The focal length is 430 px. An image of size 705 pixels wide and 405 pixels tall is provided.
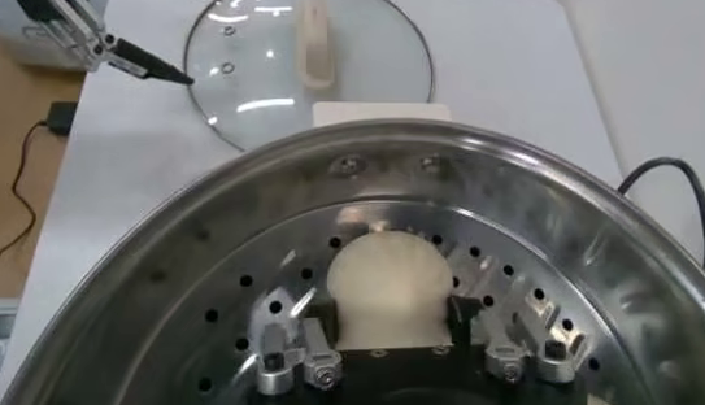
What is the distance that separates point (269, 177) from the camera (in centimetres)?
20.3

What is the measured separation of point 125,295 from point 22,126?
4.416ft

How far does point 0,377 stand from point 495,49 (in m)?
0.581

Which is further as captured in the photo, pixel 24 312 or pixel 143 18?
pixel 143 18

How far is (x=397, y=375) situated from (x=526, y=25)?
1.780 feet

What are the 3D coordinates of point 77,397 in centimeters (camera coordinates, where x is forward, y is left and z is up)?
(16.6, 10.5, -7.5)

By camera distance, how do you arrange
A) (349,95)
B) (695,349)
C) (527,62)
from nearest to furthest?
(695,349) → (349,95) → (527,62)

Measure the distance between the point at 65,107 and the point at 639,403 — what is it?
146.1 cm

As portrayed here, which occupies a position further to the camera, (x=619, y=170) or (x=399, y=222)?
(x=619, y=170)

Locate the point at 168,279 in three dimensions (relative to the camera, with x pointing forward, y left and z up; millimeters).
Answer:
(232, 98, -41)

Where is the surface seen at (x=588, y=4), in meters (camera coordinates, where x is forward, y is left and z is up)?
(0.525, -0.297, 0.249)

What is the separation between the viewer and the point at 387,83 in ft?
1.551

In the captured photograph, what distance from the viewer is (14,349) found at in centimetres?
33.9

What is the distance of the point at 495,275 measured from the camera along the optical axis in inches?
9.76

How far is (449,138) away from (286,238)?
0.109 meters

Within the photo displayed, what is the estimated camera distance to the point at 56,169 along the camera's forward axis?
1.181 metres

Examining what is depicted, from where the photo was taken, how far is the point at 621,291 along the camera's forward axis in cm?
20.5

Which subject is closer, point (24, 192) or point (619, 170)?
point (619, 170)

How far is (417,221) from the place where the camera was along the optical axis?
0.246 m

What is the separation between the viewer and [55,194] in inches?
15.70

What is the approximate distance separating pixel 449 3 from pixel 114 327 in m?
0.528

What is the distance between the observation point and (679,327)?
184 mm

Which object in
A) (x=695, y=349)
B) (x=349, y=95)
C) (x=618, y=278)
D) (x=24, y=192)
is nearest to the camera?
(x=695, y=349)
